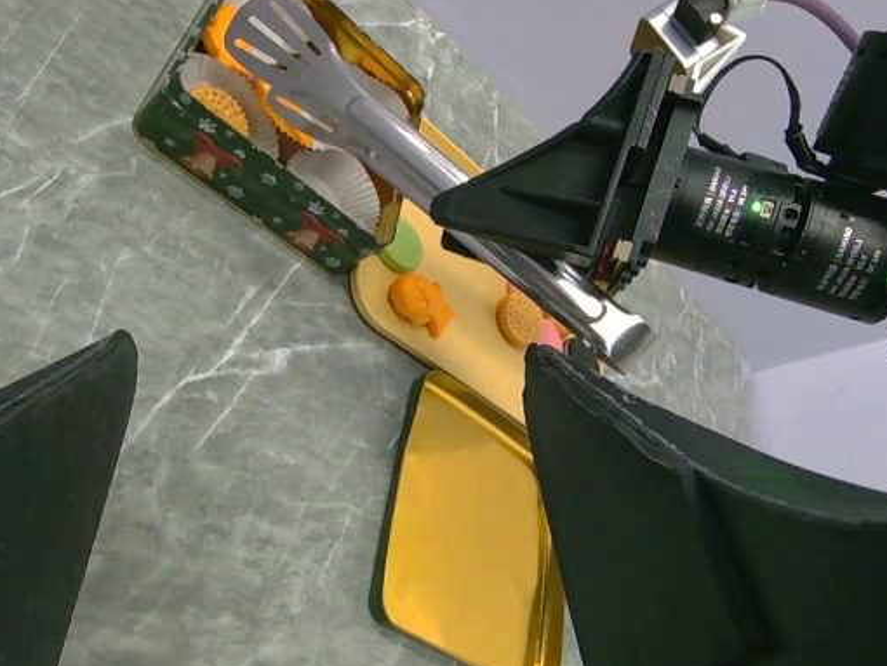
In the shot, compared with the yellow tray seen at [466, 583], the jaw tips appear higher.
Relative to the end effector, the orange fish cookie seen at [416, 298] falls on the right.
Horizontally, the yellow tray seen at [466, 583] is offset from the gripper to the right.
